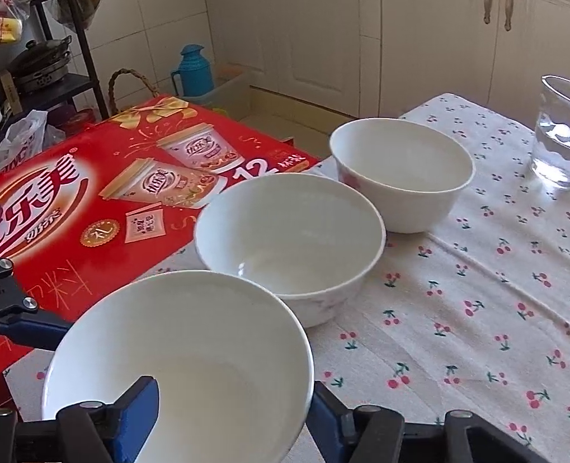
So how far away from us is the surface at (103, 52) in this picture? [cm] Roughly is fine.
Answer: 143
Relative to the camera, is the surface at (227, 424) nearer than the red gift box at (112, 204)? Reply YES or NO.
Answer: YES.
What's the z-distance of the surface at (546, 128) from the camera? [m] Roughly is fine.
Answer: 0.35
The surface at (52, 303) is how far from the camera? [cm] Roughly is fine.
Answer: 30
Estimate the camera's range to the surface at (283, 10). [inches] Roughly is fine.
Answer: 56
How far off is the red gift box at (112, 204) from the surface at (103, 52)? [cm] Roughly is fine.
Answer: 134
